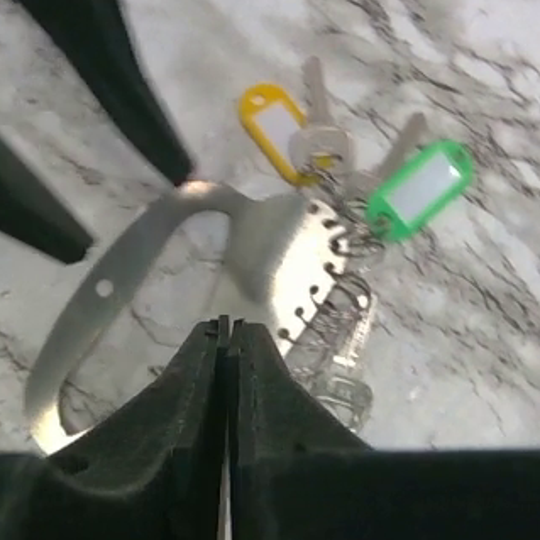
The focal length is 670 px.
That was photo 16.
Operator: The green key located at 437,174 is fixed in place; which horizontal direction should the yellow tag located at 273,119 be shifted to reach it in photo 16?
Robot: Right.
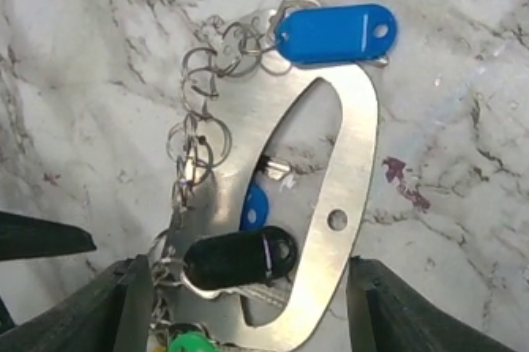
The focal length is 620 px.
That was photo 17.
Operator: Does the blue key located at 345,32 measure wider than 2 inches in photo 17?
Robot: No.
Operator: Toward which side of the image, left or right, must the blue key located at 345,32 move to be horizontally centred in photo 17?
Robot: Left.
